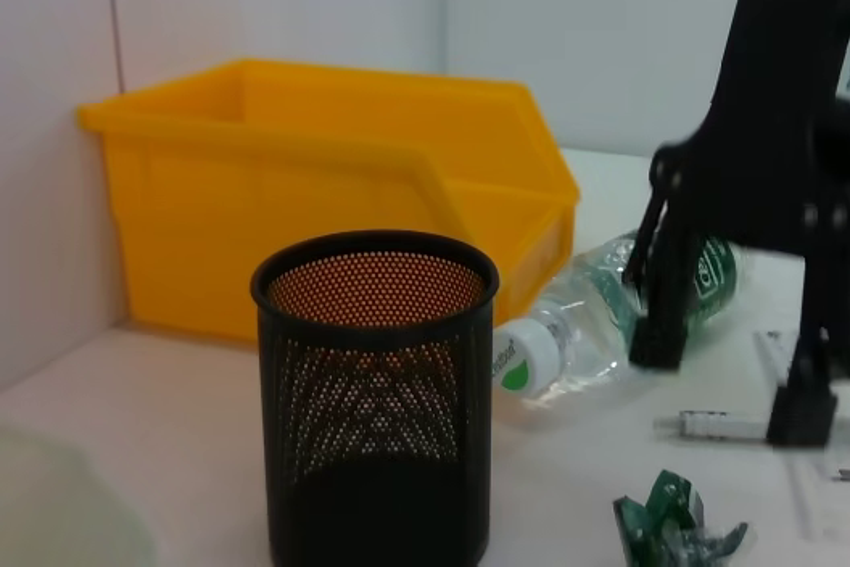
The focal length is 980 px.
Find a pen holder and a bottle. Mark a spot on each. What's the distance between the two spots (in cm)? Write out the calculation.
Pen holder: at (334, 389), depth ≈ 29.4 cm
Bottle: at (570, 345), depth ≈ 43.2 cm
Offset across the image ≈ 8.1 cm
Depth offset = 43.2 − 29.4 = 13.8 cm
Straight-line distance = √(offset across the image² + depth offset²) = √(8.1² + 13.8²) = 16.0 cm
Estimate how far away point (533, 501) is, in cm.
37.7
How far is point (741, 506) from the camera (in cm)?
37.7
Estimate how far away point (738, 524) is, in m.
0.36
